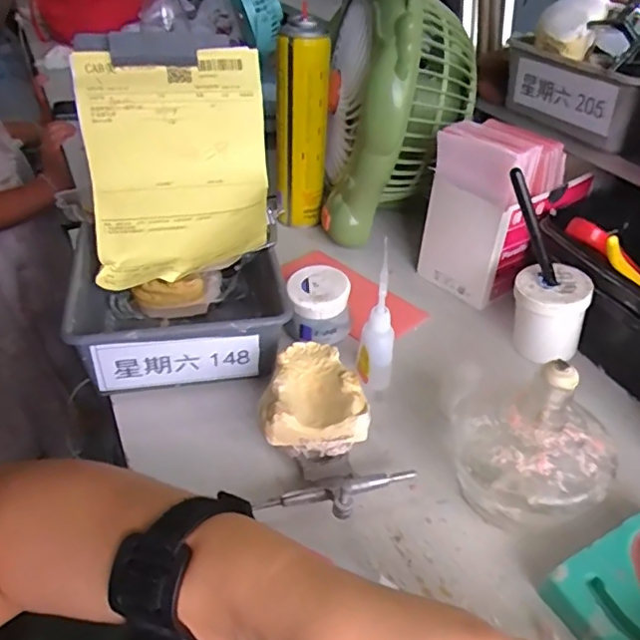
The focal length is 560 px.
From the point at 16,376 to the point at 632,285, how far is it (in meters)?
0.874

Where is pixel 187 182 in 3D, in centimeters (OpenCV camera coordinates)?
(-11.9, -12.3, 50.7)

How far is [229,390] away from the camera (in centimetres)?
42.8

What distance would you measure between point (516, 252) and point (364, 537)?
1.028 ft

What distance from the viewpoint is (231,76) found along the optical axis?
1.676 ft

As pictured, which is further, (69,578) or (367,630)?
(69,578)

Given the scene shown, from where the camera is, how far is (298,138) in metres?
0.596

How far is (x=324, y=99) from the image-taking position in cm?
59.6

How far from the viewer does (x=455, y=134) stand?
1.543ft

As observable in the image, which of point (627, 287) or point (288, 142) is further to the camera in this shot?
point (288, 142)

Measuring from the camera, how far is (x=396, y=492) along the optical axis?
0.358m

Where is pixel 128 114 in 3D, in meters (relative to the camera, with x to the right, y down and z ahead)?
(-0.170, -0.183, 0.501)

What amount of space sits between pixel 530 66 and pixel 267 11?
817 mm

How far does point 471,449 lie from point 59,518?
229mm

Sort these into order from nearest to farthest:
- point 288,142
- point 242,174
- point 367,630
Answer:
point 367,630, point 242,174, point 288,142

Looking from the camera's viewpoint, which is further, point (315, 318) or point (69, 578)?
point (315, 318)

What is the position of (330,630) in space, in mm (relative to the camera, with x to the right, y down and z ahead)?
(4, 112, 203)

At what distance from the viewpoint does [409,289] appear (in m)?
0.555

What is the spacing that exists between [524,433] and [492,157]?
24.3cm

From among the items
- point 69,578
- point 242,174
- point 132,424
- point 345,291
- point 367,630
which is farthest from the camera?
point 242,174

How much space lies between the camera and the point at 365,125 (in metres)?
0.519

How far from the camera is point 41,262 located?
0.869 meters

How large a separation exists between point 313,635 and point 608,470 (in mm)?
204
